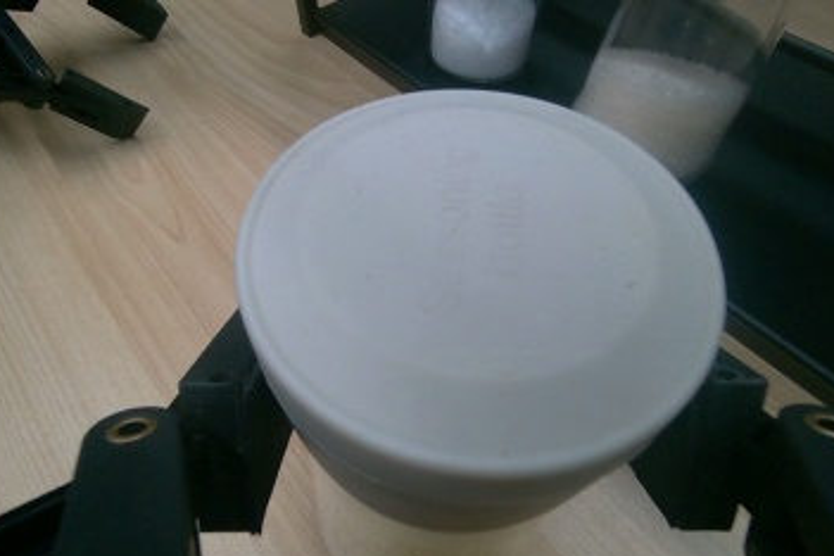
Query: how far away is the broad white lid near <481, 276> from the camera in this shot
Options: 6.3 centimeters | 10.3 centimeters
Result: 6.3 centimeters
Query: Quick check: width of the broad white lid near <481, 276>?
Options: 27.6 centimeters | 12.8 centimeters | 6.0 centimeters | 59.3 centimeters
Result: 6.0 centimeters
